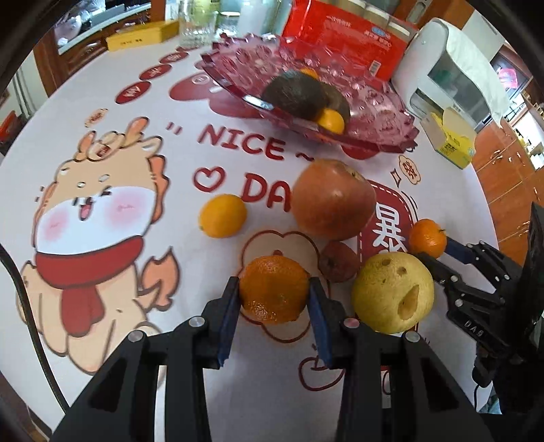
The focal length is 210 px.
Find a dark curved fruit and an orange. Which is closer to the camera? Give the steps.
Dark curved fruit: pixel (295, 92), depth ~ 14.9 cm
Orange: pixel (274, 284), depth ~ 10.0 cm
Comparison: 10.0 < 14.9
Closer: orange
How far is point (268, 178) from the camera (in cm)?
19.5
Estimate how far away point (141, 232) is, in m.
0.150
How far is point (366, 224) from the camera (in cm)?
15.2
